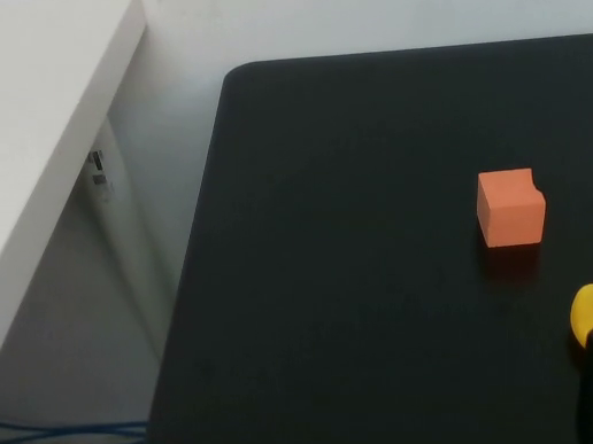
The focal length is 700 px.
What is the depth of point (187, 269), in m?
0.486
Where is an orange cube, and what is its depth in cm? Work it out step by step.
Location: (510, 207)
Opposite edges: (508, 169), (514, 246)
Span in pixels = sqrt((514 - 508)^2 + (246 - 169)^2) = 77 px
Physical span ≈ 5.5 cm
Distance from the camera = focal length * physical span / span in pixels = 700 * 5.5 / 77 = 50.0 cm
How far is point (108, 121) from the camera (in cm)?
74.0
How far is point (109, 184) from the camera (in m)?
0.766
